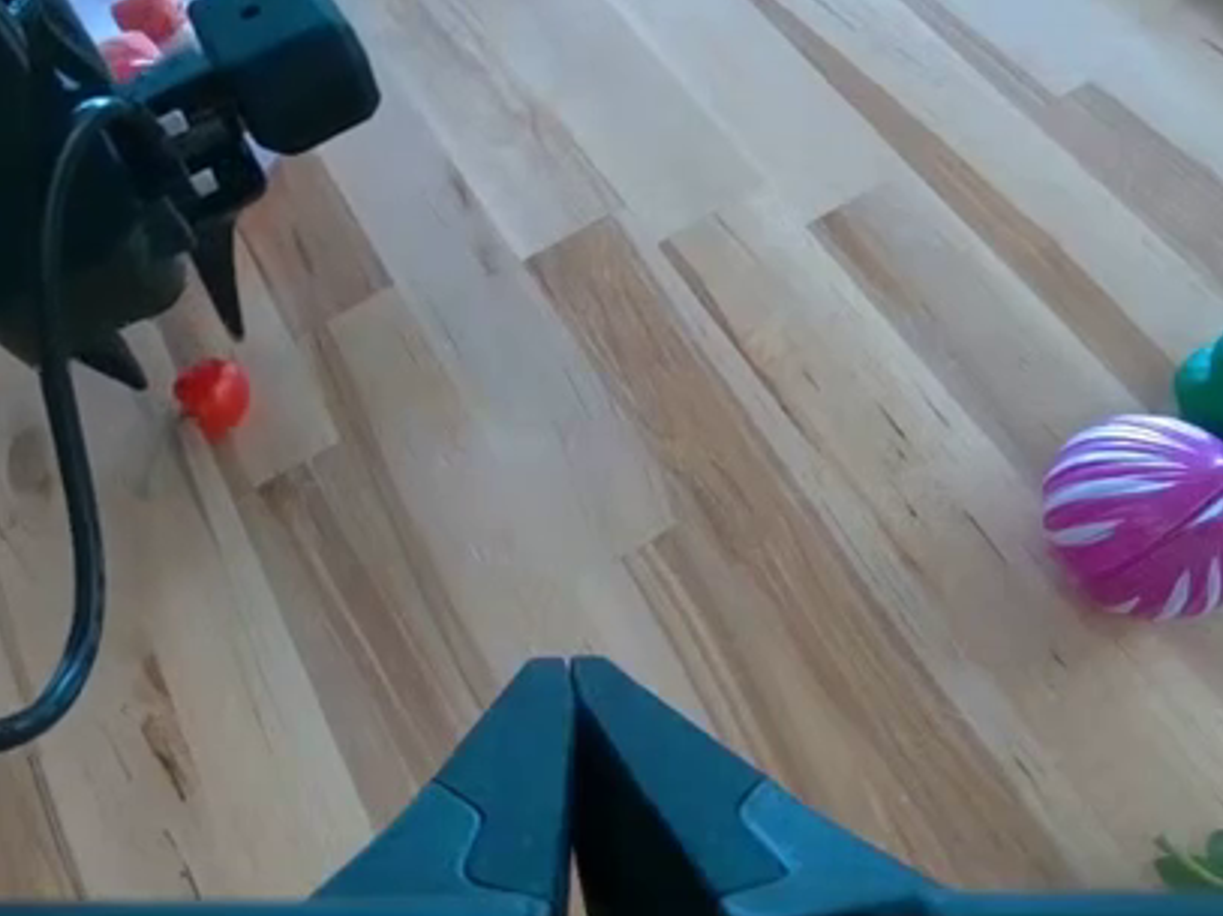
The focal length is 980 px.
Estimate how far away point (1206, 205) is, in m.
0.314
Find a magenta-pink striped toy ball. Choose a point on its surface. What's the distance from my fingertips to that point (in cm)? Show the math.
Where the fingertips would meet: at (569, 700), depth ≈ 10.9 cm
Magenta-pink striped toy ball: at (1158, 497), depth ≈ 24.5 cm
Ahead = object depth − fingertip depth = 24.5 − 10.9 = 13.6 cm
Right of the fingertips ≈ 16.3 cm
Down from the fingertips ≈ -2.8 cm
Distance = √(ahead² + right² + down²) = √(13.6² + 16.3² + (-2.8)²) = 21.4 cm
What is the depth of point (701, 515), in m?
0.308
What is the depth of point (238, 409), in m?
0.353
